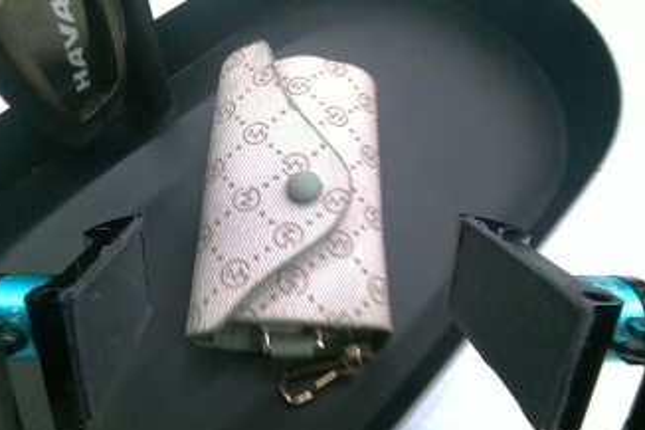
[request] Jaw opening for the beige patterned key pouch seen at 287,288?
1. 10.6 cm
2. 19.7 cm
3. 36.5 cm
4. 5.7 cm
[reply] 4
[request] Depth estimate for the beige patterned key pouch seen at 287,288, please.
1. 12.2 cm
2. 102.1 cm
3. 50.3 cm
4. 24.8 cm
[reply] 1
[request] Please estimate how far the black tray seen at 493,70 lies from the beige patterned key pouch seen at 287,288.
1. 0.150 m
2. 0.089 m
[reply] 1
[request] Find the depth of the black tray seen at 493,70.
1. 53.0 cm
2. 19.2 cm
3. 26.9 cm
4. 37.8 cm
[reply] 2
